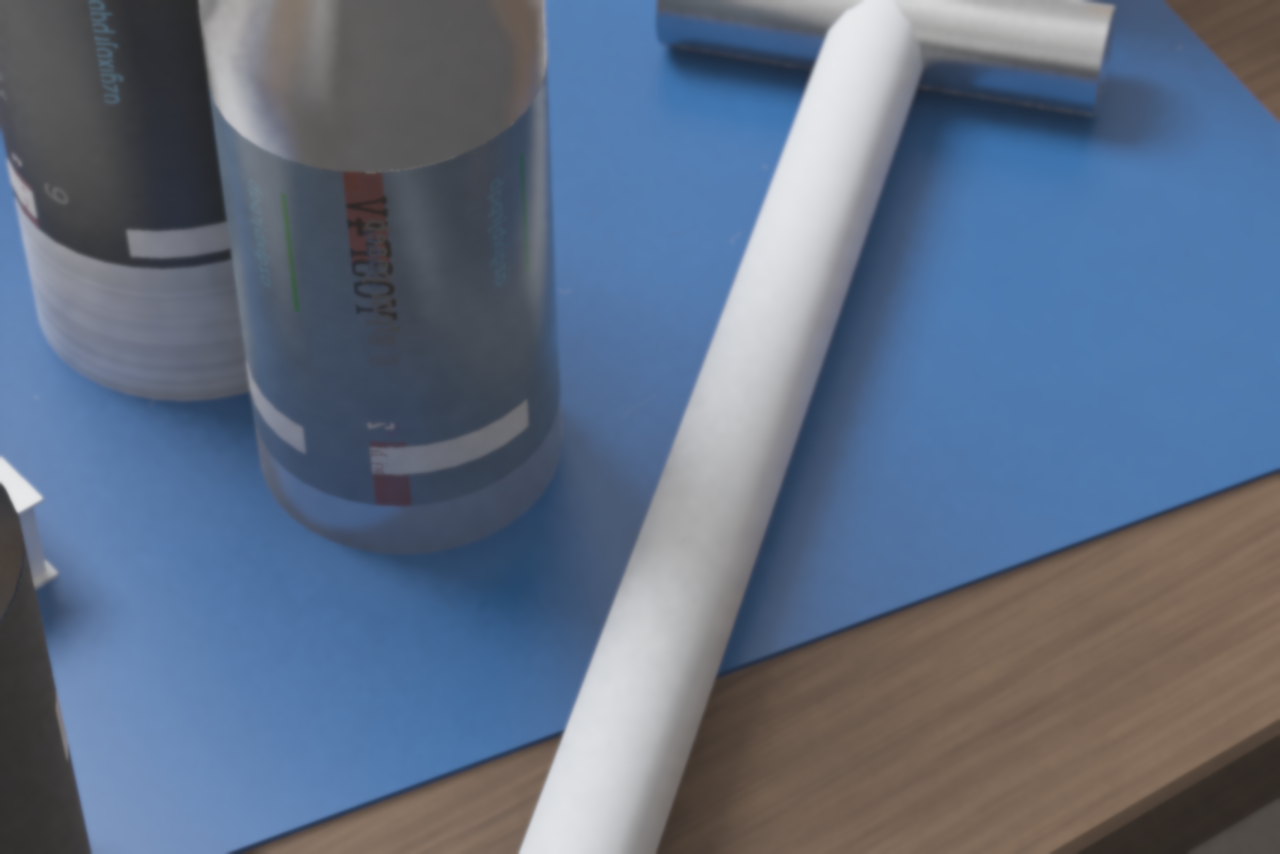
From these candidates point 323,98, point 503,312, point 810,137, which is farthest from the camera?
point 810,137

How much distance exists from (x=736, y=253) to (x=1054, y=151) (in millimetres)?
86

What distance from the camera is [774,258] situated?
2.346 feet

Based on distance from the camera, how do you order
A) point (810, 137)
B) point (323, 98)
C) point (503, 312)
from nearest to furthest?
point (323, 98), point (503, 312), point (810, 137)

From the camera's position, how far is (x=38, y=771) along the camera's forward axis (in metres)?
0.564

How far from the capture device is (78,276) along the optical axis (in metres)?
0.702

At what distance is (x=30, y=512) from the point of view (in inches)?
26.38

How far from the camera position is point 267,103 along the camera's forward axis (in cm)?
60.7

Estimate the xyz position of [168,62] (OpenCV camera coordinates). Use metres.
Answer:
(-0.096, -0.074, 0.654)

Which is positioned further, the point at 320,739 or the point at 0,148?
the point at 0,148

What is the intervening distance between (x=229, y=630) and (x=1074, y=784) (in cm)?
17.8

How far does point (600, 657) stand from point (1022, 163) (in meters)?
0.202

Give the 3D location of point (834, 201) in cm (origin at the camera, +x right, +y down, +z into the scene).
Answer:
(4.4, -5.1, 73.0)

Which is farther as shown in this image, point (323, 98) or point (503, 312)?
point (503, 312)

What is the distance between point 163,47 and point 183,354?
0.282ft

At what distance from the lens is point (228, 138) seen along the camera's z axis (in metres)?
0.626

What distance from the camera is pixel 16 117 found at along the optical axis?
68.0 cm

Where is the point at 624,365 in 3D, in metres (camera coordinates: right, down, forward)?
(-0.004, -0.014, 0.728)

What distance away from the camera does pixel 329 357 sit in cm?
64.9

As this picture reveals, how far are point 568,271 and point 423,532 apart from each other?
9.4 cm

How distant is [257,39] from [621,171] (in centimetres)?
18.6

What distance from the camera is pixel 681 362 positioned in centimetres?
72.8

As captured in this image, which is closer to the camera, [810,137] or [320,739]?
[320,739]
